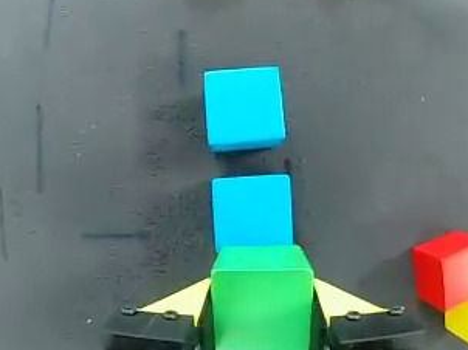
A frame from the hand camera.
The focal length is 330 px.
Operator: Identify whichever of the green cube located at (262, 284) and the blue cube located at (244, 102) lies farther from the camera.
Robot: The blue cube.
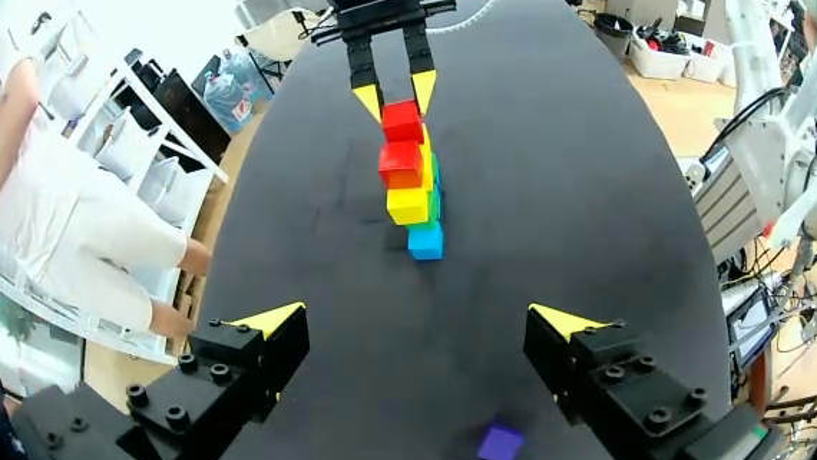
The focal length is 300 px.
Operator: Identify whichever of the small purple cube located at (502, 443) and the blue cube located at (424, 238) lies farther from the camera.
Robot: The blue cube.
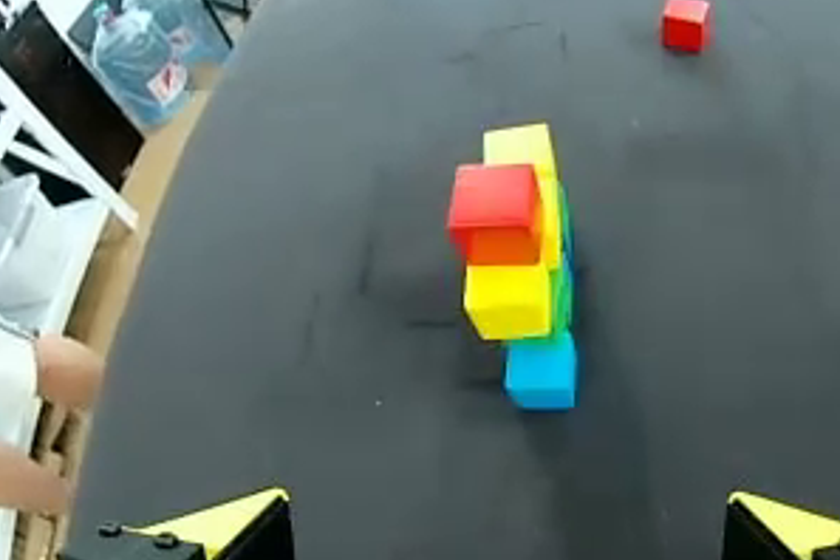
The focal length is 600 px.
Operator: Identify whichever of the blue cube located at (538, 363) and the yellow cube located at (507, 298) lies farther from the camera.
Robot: The blue cube.
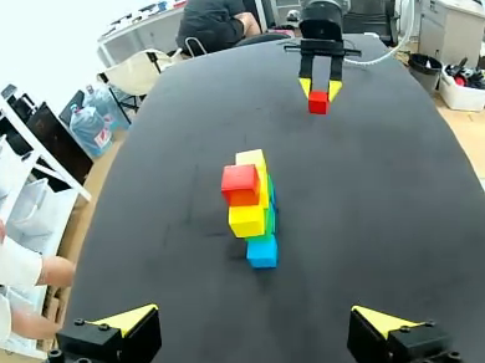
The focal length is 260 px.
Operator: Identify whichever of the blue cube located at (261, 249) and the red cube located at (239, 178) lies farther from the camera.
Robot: The blue cube.
